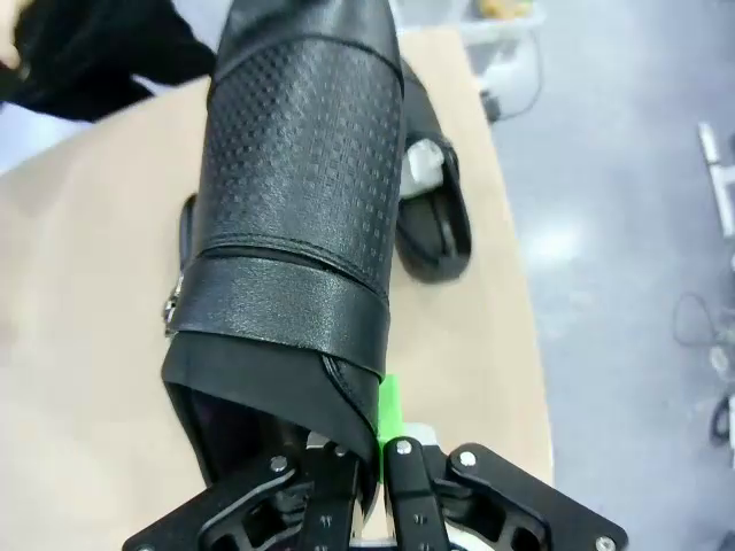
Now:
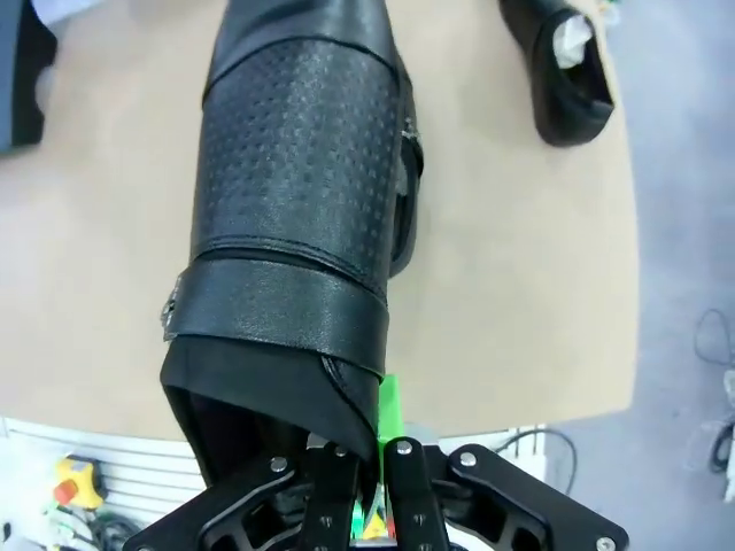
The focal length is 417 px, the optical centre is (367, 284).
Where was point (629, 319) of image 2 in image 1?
[539, 426]
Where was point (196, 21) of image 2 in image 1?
[62, 207]
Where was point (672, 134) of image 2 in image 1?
[617, 123]
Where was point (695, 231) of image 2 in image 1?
[656, 218]
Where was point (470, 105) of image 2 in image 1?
hidden
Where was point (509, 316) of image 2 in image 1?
hidden
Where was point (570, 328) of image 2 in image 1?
hidden
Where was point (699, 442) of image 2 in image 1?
[695, 422]
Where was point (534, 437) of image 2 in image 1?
hidden
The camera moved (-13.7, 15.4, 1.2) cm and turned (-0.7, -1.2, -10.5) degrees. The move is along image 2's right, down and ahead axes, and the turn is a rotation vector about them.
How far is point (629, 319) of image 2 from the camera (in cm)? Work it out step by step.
Same point in image 1: (539, 426)
Lens distortion: too large to triangulate
Estimated depth ≈ 43.0 cm
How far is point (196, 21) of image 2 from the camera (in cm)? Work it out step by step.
Same point in image 1: (62, 207)
Lens distortion: too large to triangulate
Estimated depth ≈ 40.6 cm
